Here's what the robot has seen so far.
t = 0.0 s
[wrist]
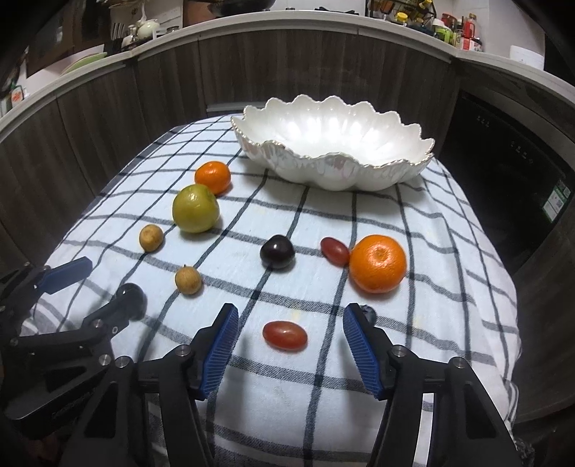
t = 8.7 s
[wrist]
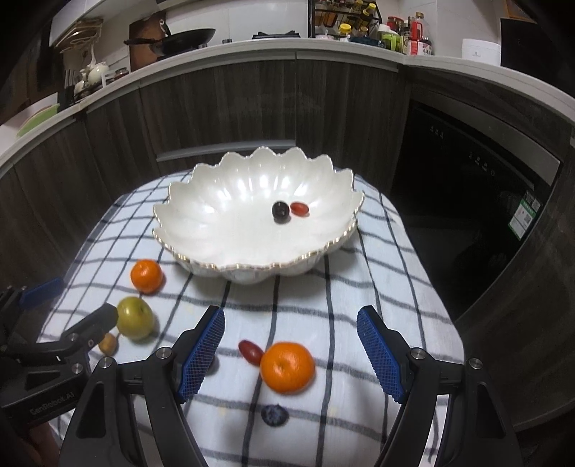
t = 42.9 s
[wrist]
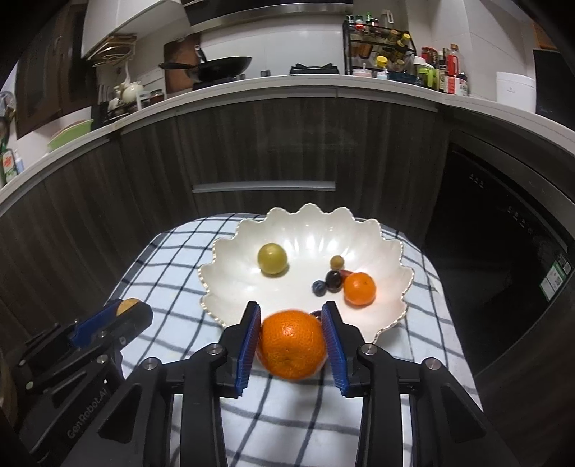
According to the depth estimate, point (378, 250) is thirty-two centimetres from the camera.
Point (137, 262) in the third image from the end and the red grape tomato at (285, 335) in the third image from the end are sixteen centimetres apart.
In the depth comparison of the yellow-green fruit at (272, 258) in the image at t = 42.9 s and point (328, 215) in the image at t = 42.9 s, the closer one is the yellow-green fruit at (272, 258) in the image at t = 42.9 s.
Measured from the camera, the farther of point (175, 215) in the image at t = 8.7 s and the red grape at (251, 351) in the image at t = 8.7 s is point (175, 215) in the image at t = 8.7 s.
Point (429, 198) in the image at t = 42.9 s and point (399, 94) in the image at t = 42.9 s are forty-one centimetres apart.
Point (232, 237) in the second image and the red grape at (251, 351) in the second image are seventeen centimetres apart.
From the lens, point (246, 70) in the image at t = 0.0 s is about sixty-one centimetres away.
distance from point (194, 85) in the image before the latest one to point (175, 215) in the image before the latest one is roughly sixty centimetres
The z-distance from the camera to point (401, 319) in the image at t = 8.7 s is twenty-one centimetres.
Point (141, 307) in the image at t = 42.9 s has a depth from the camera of twelve centimetres.
